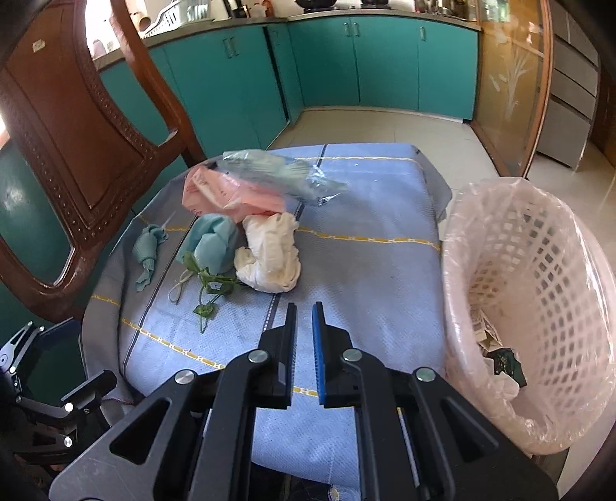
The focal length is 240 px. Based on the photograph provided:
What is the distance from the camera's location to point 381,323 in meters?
0.178

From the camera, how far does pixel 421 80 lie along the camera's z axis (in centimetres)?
111.5

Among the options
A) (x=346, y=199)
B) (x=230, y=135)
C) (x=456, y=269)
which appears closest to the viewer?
(x=456, y=269)

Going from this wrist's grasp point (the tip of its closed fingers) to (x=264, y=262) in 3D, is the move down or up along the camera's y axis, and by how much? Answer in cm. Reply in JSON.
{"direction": "up", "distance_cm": 2.7}

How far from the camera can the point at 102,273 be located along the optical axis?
0.232 m

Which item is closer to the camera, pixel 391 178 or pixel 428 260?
pixel 428 260

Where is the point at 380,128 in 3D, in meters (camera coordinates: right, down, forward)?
(0.455, -0.738, 1.253)

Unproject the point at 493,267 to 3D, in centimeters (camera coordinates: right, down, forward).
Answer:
(27.4, 2.5, 26.4)

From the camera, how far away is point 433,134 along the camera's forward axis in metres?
1.157

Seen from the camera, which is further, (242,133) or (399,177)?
(242,133)

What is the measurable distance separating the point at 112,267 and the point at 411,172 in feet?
1.413

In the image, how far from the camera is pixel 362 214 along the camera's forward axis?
0.255 m

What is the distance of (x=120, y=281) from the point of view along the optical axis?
249mm

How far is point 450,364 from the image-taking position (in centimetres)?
14.4

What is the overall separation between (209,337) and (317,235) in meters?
0.151

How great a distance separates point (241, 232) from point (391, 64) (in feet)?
5.224

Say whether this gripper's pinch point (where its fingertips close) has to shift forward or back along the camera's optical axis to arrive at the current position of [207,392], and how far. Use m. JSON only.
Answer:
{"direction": "back", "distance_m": 0.065}

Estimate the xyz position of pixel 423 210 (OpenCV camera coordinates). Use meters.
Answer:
(0.132, -0.044, 0.241)

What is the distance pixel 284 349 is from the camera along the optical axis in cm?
8.3

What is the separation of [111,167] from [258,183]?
0.810 feet

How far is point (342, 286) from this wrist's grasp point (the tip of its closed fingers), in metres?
0.084

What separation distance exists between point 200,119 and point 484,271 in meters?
0.920

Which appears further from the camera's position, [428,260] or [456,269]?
[428,260]

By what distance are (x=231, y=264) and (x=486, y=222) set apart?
0.266m

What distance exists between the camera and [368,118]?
4.442ft

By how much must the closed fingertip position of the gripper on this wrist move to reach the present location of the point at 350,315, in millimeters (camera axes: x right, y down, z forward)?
(36, 17, 59)

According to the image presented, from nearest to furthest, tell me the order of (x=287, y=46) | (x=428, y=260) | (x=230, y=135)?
(x=428, y=260), (x=230, y=135), (x=287, y=46)
